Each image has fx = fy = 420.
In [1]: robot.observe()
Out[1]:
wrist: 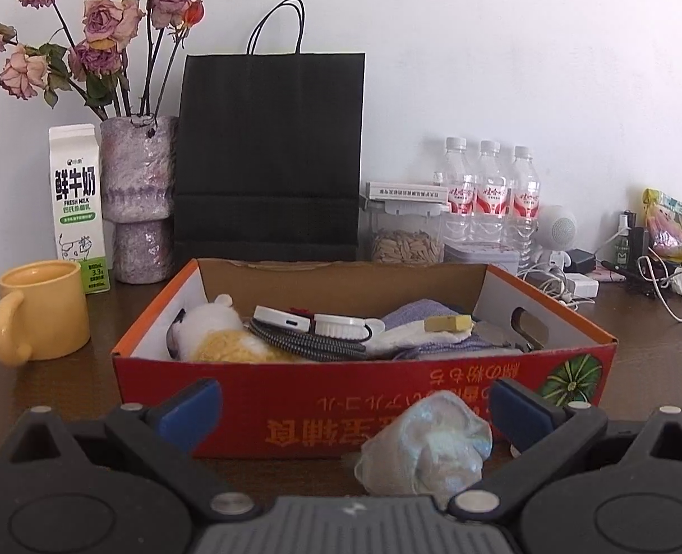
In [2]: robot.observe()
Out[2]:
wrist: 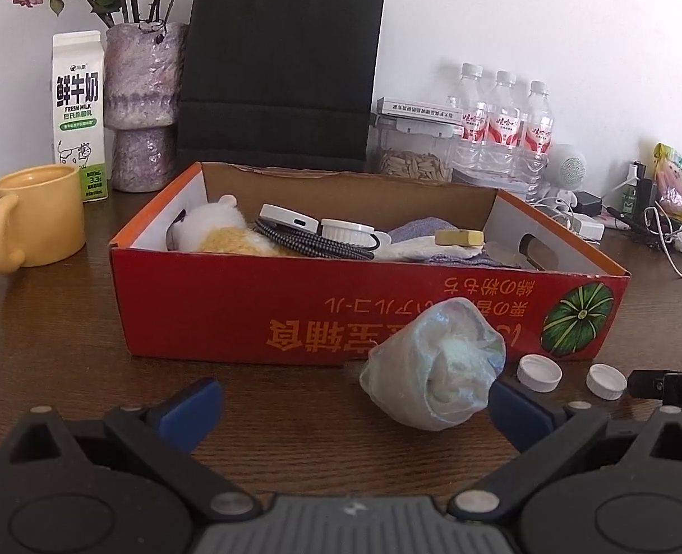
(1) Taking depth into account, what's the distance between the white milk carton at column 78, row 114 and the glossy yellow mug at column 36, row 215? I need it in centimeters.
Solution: 21.8 centimeters
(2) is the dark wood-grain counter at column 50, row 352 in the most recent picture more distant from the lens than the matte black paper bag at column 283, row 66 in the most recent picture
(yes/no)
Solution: No
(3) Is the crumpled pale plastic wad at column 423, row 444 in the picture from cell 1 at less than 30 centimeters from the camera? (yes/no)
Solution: Yes
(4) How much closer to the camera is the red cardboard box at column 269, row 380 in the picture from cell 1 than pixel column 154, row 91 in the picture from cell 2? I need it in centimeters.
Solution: 25.9 centimeters
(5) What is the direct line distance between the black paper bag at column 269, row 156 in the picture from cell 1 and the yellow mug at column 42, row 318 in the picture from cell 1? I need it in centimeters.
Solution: 35.0 centimeters
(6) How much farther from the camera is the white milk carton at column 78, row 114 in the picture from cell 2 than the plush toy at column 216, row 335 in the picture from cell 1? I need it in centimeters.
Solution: 15.9 centimeters
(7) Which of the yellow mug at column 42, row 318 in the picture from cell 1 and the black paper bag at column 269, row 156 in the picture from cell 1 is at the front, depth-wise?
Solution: The yellow mug
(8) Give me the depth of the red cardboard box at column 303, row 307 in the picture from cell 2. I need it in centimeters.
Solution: 22.1 centimeters
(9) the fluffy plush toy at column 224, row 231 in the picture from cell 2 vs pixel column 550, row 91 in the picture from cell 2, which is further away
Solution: Pixel column 550, row 91 in the picture from cell 2
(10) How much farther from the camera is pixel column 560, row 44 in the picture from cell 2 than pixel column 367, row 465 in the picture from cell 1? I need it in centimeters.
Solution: 39.3 centimeters
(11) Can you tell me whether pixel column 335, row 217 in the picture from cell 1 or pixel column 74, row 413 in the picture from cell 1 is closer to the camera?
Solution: Pixel column 74, row 413 in the picture from cell 1
